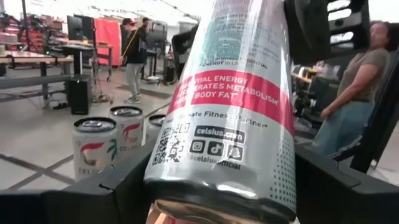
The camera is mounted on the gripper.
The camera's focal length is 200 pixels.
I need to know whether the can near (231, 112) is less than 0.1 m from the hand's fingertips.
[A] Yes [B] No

[A]

